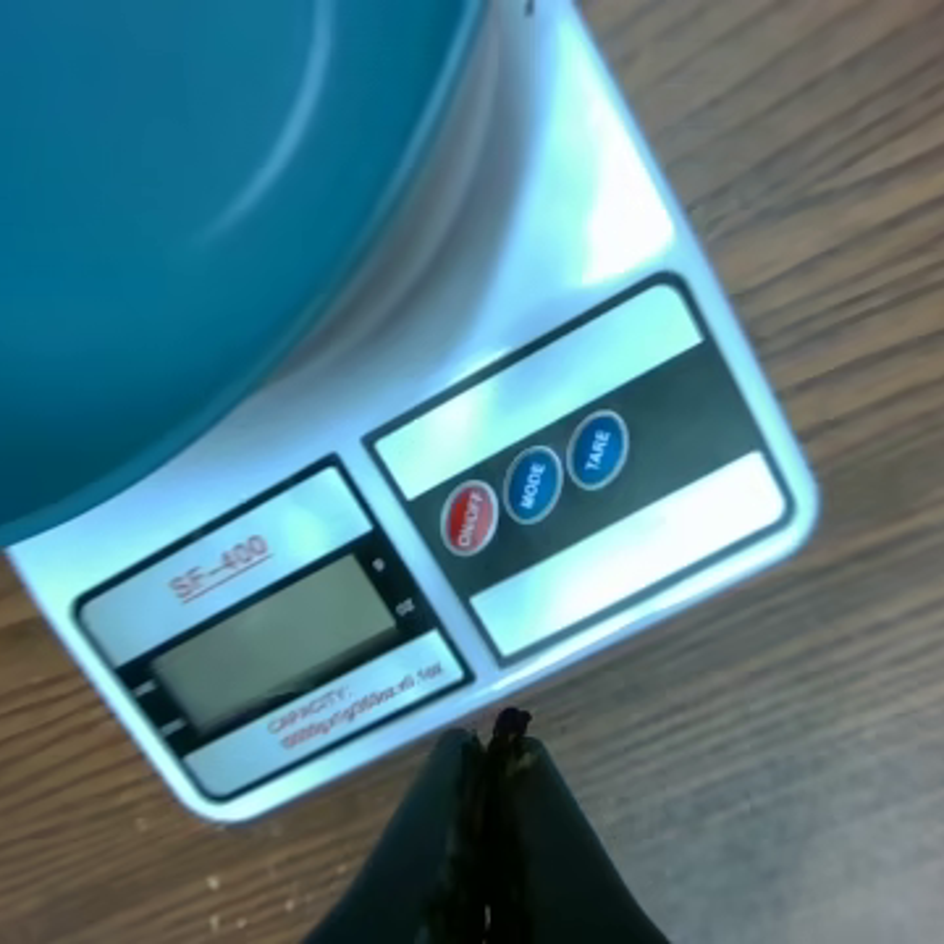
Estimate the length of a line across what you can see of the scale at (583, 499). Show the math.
True size ≈ 15.0 cm
Edge pixels: (35, 594), (698, 249)
Size in the image = √((698 - 35)² + (594 - 249)²) = 747 px
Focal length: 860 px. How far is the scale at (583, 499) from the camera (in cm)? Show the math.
Distance = focal length · true size / size in the image = 860 · 15.0 / 747 = 17.3 cm
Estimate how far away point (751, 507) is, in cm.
16.5
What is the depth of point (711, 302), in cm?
15.6
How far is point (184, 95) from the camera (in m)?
0.144
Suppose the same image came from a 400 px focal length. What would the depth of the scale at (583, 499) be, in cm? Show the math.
Distance = focal length · true size / size in the image = 400 · 15.0 / 747 = 8.0 cm
